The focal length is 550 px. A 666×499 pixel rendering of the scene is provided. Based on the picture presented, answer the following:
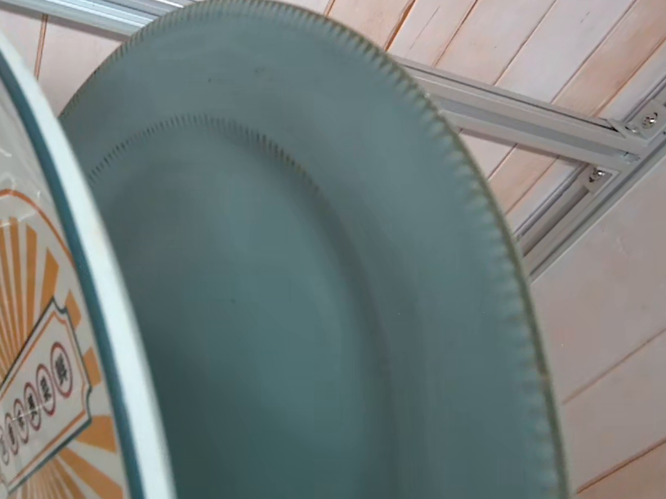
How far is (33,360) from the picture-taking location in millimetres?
143

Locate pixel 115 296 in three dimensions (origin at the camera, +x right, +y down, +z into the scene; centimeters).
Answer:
(-2.8, 0.6, 6.6)

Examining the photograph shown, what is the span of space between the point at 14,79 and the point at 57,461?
0.11 metres

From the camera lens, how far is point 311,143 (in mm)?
112

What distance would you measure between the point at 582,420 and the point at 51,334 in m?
0.65

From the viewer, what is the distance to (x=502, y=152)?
0.63 meters

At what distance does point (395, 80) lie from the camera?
0.331 ft

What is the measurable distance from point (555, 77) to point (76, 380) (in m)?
0.56

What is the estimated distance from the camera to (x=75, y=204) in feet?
0.22

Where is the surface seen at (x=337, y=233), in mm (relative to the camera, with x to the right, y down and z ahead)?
(0, -3, 113)

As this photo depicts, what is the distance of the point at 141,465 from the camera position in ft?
0.21

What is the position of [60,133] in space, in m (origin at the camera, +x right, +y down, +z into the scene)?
(-0.039, -0.016, 0.071)

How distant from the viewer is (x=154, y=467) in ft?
0.21

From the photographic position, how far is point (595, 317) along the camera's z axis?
2.225 feet

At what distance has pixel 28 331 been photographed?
0.469ft
